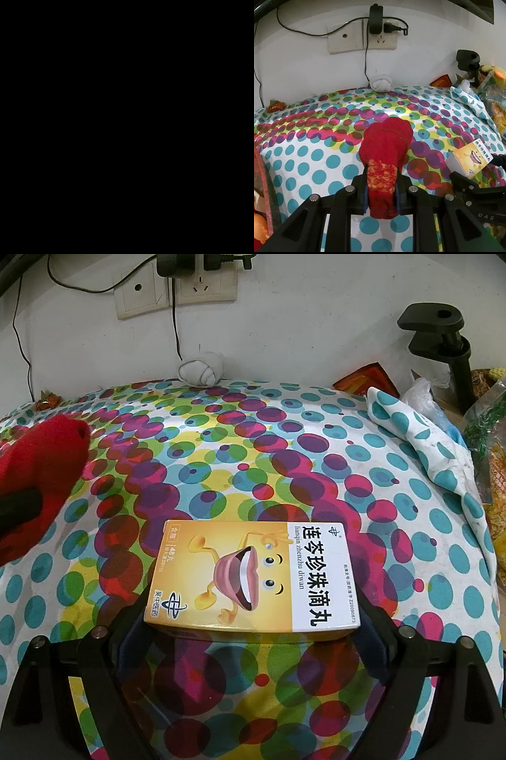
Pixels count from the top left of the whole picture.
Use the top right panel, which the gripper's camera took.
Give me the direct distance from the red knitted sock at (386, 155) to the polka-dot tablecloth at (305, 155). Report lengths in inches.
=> 6.3 in
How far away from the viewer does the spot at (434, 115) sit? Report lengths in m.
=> 0.253 m
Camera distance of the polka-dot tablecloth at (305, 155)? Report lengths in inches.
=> 6.9 in
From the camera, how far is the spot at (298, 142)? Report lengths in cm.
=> 19.3 cm
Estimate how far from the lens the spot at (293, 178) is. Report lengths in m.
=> 0.141 m
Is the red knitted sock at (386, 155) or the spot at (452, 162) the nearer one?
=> The red knitted sock at (386, 155)
